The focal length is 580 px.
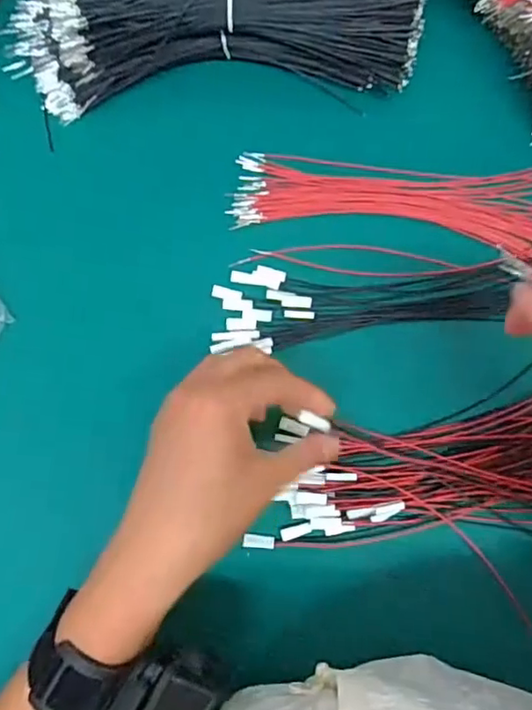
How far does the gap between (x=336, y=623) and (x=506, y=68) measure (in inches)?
15.60

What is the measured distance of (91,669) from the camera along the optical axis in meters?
0.264

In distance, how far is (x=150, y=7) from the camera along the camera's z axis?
1.199 feet

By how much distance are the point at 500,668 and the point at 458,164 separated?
34.4 centimetres

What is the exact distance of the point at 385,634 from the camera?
0.360 metres

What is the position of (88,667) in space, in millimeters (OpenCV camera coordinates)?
(-81, 144, 264)

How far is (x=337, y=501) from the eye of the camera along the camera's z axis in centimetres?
35.4

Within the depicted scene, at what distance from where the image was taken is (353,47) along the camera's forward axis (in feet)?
1.262

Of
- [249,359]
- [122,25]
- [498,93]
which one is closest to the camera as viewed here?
[249,359]

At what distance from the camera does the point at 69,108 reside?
407mm

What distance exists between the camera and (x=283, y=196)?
0.396m

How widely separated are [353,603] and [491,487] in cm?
11.7

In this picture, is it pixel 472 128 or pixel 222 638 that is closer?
pixel 222 638

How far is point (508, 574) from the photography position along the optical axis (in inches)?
13.89

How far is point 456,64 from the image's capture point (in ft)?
1.338

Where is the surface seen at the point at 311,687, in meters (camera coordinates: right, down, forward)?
(0.024, 0.171, 0.288)

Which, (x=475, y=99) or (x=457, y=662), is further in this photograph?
(x=475, y=99)

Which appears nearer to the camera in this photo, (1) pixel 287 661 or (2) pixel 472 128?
(1) pixel 287 661

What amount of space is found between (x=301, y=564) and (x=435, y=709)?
13.5 centimetres

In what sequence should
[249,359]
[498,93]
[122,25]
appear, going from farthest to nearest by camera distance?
[498,93]
[122,25]
[249,359]

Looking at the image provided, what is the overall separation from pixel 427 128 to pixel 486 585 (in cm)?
31.9

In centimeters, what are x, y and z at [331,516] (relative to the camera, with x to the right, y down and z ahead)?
(4.2, 10.1, 35.5)

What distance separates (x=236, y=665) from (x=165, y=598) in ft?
0.324
